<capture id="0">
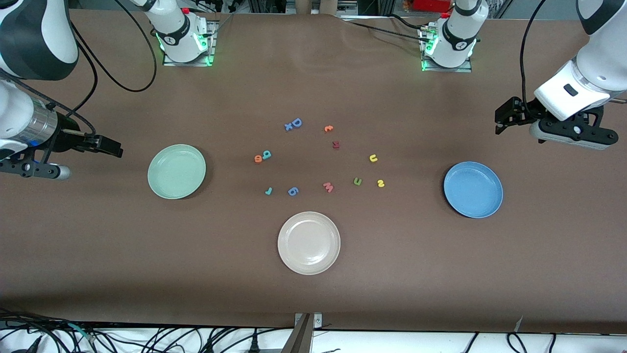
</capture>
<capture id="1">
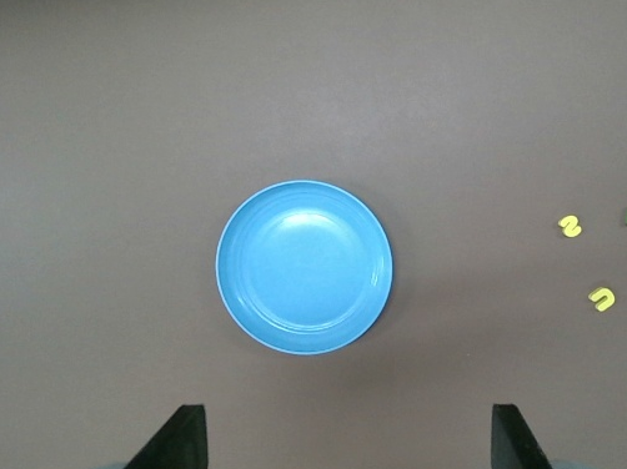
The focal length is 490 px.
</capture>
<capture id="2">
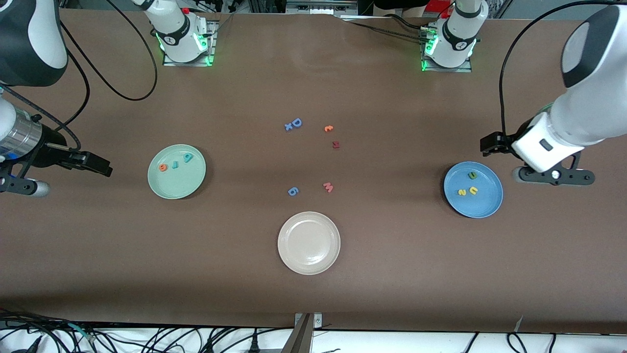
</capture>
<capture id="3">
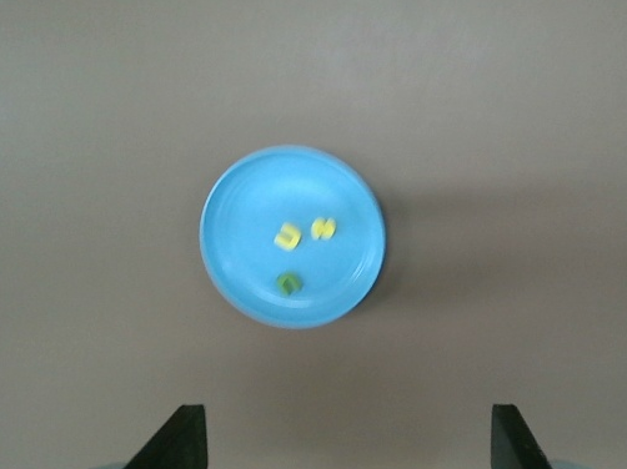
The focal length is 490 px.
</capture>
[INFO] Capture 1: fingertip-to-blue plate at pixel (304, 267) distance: 41 cm
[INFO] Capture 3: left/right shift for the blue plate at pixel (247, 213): 14 cm to the left
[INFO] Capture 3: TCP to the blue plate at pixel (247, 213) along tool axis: 37 cm
